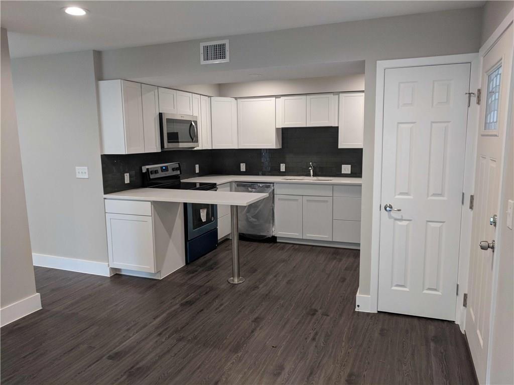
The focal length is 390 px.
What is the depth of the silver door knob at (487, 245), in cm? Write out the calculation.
Endpoints: (478, 245), (494, 245)
True span ≈ 9.0 cm
Apparent span = 494 − 478 = 16 px
Depth = focal length × true span / apparent span = 390 × 9.0 / 16 = 219.4 cm
